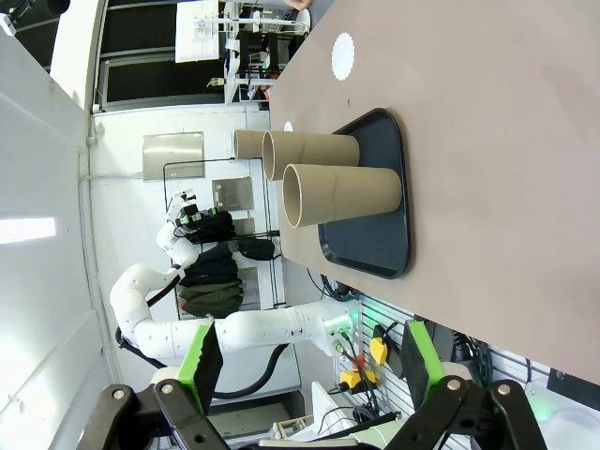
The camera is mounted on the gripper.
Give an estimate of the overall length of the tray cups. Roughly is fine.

about 7 inches

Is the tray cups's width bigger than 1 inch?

yep

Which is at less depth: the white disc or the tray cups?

the tray cups

